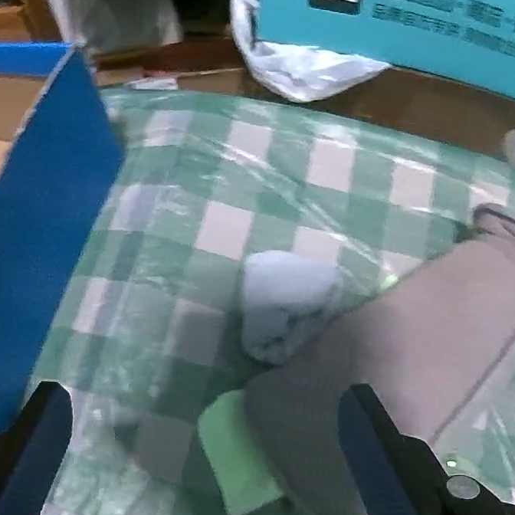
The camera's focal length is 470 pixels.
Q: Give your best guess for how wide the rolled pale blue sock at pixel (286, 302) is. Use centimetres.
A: 5.4 centimetres
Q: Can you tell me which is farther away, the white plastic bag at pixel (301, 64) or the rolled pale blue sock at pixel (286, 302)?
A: the white plastic bag
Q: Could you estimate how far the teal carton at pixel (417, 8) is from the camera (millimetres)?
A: 373 millimetres
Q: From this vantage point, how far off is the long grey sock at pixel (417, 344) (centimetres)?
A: 22.0 centimetres
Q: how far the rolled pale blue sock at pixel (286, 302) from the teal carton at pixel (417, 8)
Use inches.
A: 13.6 inches
